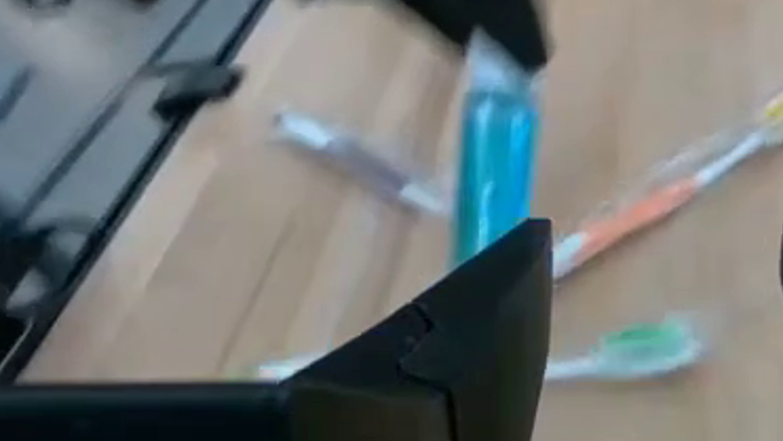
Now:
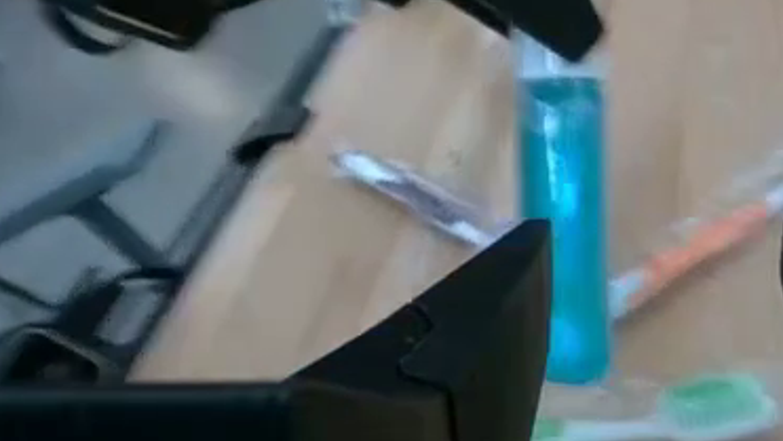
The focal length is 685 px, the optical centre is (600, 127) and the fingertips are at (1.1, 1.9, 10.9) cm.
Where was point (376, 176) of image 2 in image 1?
[318, 139]
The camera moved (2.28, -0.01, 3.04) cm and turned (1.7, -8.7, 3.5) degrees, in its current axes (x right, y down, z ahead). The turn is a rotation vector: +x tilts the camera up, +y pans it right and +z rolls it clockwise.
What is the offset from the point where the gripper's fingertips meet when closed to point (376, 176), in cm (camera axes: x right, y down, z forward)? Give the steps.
Match in image 1: (318, 139)
Lens distortion: small
Without the rotation = (318, 139) rotated by (-1.7, 8.7, -3.5) degrees = (435, 172)
Shift in x = 435 - 376 = 59 px
Pixels from centre = 435 - 600 = -165 px
Depth = (focal length * move right - pixels from centre * move ahead) / shift = (685 * 2.28 - (-165) * 3.04) / 59 = (1561.8 - (-501.6)) / 59 = 2063.4 / 59 = 35.0 cm
Right of the camera = (x - centre x) * depth / focal length = (376 - 600) * 35.0 / 685 = -11.4 cm
Down from the camera = (y - centre y) * depth / focal length = (176 - 127) * 35.0 / 685 = 2.5 cm
From the fingertips = (right, down, depth) - fingertips = (-11.4, 2.5, 35.0) - (1.1, 1.9, 10.9) = (-12.5, 0.6, 24.1) cm
If I closed now, would that point be between the fingertips? no
